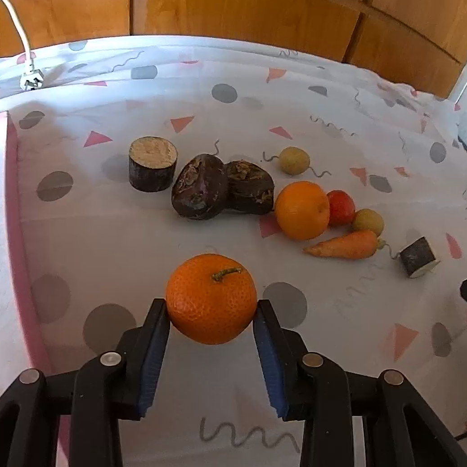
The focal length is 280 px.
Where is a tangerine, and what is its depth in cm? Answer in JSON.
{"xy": [211, 299], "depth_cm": 10.0}
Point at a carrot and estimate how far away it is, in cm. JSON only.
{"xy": [343, 245], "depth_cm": 18.0}
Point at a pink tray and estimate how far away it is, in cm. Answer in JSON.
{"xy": [15, 208], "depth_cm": 15.4}
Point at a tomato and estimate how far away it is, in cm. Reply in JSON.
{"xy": [342, 207], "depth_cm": 19.3}
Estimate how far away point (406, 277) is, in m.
0.186
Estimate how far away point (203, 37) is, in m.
0.351
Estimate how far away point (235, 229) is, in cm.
18.8
